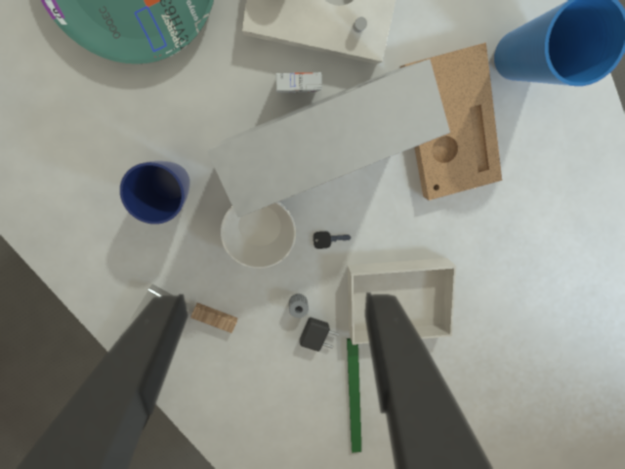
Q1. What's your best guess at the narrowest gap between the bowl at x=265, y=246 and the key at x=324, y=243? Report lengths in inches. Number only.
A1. 1

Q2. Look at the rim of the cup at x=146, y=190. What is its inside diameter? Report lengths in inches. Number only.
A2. 2

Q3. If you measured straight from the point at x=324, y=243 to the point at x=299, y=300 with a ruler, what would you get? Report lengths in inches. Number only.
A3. 3

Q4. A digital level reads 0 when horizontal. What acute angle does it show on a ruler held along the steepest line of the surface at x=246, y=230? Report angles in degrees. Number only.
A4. 0

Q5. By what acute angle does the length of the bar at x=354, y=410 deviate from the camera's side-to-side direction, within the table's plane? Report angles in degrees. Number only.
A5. 86

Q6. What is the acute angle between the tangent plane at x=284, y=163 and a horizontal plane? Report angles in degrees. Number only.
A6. 0

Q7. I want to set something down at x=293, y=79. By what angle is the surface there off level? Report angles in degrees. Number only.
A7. 0

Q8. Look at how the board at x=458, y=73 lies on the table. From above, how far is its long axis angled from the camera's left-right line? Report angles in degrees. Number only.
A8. 75

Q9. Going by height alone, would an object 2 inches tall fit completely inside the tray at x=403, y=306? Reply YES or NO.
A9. NO

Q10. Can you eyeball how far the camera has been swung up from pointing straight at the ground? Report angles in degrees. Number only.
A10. 18

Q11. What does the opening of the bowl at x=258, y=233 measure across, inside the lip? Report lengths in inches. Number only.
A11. 3

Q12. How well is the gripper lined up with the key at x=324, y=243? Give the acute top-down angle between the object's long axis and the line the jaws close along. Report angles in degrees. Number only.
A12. 3

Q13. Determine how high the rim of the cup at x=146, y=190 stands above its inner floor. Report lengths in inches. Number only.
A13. 3

